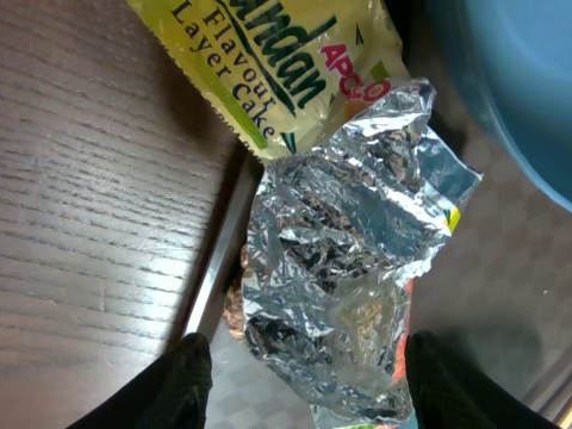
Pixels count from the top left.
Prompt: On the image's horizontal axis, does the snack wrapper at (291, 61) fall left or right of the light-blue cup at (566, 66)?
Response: left

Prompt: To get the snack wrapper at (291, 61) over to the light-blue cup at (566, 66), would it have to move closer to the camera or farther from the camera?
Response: farther

